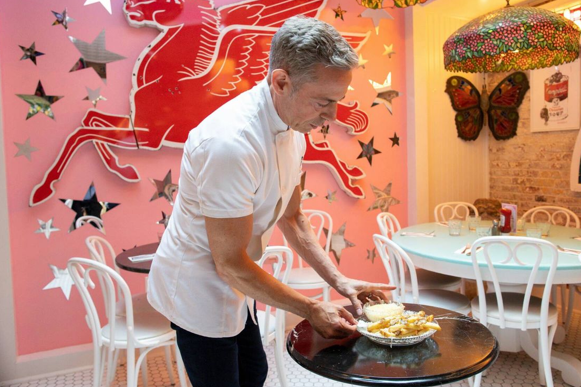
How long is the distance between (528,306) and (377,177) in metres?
2.02

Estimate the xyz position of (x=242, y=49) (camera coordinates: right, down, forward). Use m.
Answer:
(-0.37, -1.15, 3.60)

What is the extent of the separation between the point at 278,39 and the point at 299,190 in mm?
629

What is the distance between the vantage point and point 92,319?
2.45 metres

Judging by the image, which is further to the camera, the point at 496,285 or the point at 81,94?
the point at 81,94

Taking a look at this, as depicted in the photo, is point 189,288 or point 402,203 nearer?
point 189,288

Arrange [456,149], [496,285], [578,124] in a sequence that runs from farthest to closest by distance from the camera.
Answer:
[456,149]
[578,124]
[496,285]

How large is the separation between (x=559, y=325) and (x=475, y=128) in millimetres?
2234

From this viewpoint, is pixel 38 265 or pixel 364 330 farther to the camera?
pixel 38 265

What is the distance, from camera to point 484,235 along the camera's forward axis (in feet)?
10.4

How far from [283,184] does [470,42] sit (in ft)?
6.40

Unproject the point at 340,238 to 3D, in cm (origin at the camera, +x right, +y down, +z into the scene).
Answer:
(45, 41, 409)

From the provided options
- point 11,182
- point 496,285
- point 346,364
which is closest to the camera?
point 346,364

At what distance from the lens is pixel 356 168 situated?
4.08m

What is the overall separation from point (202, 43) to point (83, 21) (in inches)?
32.0

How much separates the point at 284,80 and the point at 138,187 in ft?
7.84

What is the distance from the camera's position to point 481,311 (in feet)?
8.28

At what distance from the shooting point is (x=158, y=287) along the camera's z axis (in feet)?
4.67

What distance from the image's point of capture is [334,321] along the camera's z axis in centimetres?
123

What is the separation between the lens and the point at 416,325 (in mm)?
1251

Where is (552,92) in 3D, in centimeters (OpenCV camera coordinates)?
(242, -94, 409)

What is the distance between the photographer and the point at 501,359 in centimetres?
311

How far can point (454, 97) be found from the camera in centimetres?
460
